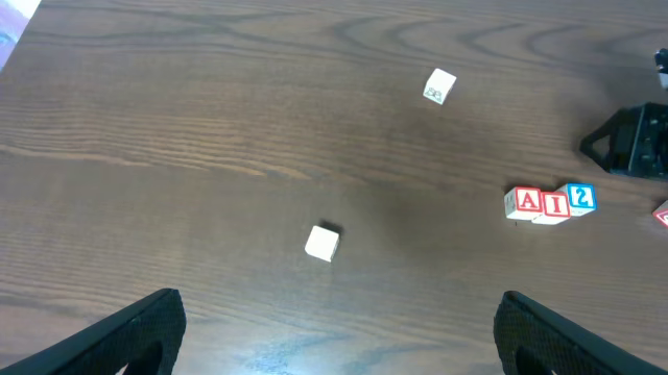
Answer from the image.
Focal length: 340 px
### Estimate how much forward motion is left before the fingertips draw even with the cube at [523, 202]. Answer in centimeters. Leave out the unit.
27.1

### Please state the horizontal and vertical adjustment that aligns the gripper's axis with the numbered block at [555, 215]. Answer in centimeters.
24.8 to the right, 12.3 down

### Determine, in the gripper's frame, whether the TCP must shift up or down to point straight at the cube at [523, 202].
down

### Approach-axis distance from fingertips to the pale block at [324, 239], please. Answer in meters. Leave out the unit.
0.249

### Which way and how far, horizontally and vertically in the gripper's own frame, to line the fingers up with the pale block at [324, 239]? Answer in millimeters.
14 to the left, 149 down

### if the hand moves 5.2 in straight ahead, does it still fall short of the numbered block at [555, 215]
yes

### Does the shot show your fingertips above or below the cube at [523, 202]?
below

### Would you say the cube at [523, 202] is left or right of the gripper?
right

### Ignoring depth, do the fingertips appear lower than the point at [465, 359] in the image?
no

